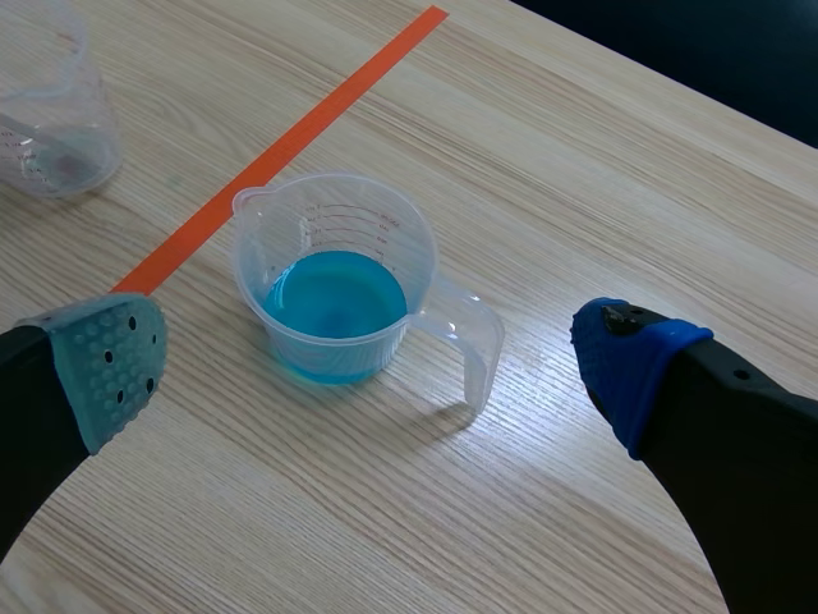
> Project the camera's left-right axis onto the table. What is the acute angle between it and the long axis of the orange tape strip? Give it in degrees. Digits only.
58
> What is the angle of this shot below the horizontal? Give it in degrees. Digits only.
61
